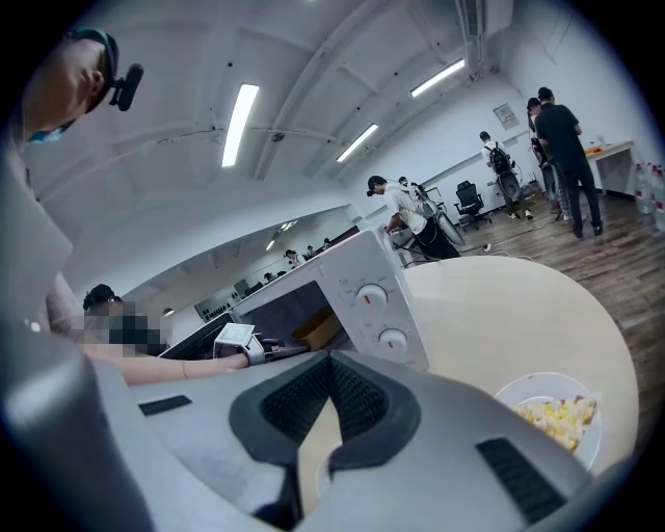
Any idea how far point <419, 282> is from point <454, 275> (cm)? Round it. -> 13
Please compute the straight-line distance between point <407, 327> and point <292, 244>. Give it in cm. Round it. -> 503
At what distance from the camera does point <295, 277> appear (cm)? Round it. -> 26
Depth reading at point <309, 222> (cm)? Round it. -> 508
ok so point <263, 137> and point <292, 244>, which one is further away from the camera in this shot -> point <292, 244>
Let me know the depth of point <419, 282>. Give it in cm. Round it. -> 52
